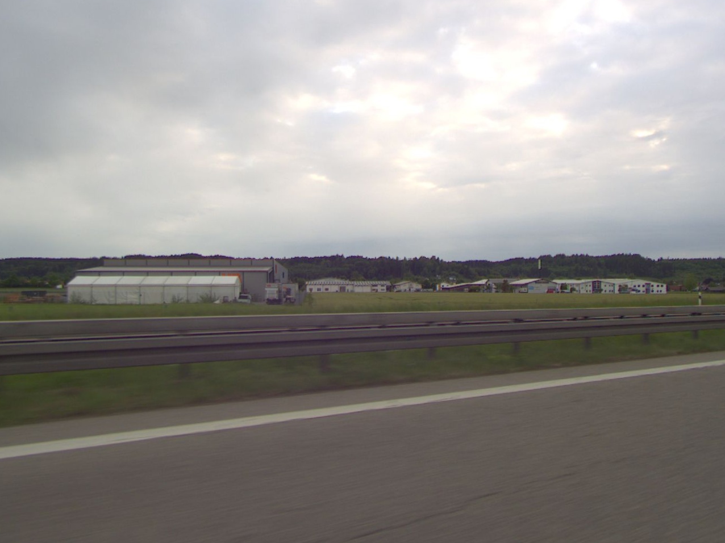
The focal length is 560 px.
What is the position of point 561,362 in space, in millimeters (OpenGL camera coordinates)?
(3353, -1496, -9663)

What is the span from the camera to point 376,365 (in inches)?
332

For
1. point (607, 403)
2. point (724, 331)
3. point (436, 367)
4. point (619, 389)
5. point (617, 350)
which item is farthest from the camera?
point (724, 331)

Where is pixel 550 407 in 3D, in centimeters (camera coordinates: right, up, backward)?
(213, -150, -649)

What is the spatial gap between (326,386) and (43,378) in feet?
12.0

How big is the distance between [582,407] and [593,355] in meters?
3.95

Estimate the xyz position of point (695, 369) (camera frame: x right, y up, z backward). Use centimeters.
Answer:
(556, -157, -968)

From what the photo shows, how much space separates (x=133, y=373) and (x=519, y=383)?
17.0 ft

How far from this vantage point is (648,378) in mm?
8653

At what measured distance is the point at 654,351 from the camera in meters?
11.2

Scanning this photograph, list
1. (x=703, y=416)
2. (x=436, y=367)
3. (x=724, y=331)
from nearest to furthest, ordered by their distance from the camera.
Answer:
(x=703, y=416) → (x=436, y=367) → (x=724, y=331)

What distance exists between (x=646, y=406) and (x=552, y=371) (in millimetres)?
2310

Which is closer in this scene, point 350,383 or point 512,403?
point 512,403

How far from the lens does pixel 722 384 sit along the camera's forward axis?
8307 millimetres

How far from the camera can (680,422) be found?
5969 millimetres

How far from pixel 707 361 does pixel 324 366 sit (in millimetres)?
7390

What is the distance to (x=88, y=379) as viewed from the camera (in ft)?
21.8

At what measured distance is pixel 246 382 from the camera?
6.92 metres

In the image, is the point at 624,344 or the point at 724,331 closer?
the point at 624,344

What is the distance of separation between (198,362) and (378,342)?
8.82ft

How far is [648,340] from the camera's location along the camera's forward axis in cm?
1268

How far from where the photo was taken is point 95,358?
6.02 metres

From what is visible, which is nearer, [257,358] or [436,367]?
[257,358]
